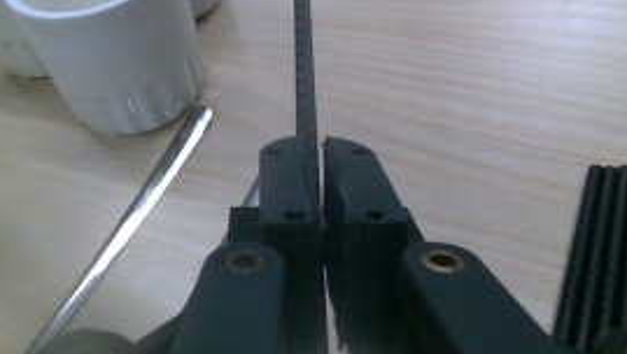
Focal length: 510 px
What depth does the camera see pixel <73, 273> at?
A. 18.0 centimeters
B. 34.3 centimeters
A
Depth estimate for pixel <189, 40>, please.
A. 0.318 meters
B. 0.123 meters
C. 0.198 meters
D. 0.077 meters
C
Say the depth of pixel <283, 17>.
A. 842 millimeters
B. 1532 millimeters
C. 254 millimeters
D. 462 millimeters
C
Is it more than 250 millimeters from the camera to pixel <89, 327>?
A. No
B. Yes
A
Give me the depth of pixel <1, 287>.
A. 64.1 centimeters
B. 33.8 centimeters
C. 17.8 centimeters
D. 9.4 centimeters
C
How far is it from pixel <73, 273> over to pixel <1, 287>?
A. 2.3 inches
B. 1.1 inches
B
